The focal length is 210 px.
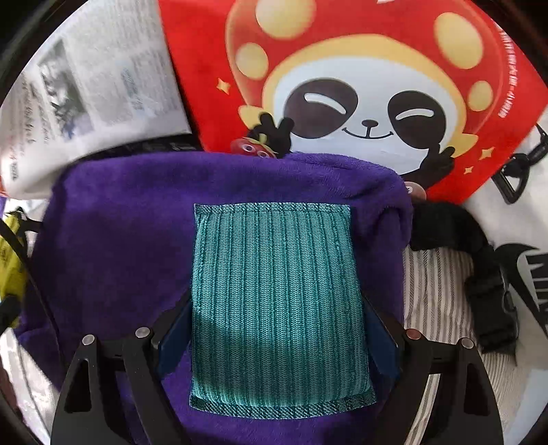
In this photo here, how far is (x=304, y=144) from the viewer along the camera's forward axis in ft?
0.39

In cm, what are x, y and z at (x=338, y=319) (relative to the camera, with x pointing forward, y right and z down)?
(9.1, 2.9, 4.2)

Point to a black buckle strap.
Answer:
[479, 274]

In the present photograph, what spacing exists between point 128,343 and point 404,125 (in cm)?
16.6

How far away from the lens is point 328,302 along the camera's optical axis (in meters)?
0.10

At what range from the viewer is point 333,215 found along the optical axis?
120 millimetres

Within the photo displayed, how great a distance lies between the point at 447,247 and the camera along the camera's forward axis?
0.468ft

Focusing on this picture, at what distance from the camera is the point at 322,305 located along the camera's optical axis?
9.5 cm

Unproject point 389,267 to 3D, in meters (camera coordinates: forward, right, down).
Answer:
(0.105, 0.062, 0.020)

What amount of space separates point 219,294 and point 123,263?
0.10m

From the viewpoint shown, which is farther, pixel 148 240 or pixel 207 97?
pixel 148 240

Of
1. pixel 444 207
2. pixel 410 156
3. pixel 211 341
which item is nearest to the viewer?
pixel 211 341

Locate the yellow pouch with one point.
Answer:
(10, 267)

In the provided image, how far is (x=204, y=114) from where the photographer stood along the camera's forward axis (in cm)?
11.3

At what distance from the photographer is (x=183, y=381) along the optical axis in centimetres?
10.2

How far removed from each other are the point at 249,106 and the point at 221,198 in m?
0.07

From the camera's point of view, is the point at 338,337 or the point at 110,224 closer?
the point at 338,337

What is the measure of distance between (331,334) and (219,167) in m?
0.12

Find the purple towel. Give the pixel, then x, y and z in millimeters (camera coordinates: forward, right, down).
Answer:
(119,222), at (145, -137, -8)

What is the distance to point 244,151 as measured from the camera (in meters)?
0.14
